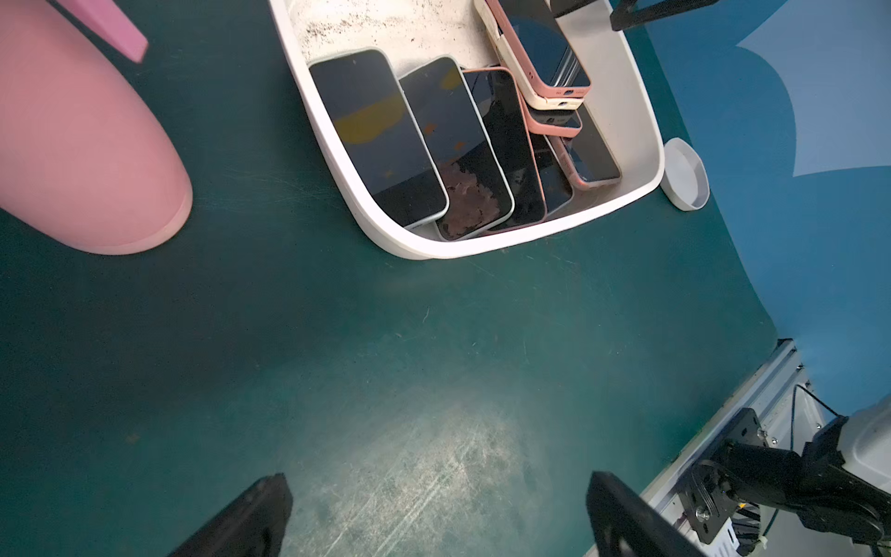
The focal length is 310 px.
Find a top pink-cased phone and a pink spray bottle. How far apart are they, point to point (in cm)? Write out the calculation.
Top pink-cased phone: pixel (545, 91), depth ≈ 29.7 cm
Pink spray bottle: pixel (94, 178), depth ≈ 13.7 cm
Difference in the image plane ≈ 28.7 cm
Depth difference = 29.7 − 13.7 = 16.0 cm
Distance = √(difference in the image plane² + depth difference²) = √(28.7² + 16.0²) = 32.9 cm
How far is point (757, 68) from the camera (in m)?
0.464
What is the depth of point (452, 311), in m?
0.280
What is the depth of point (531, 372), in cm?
30.3
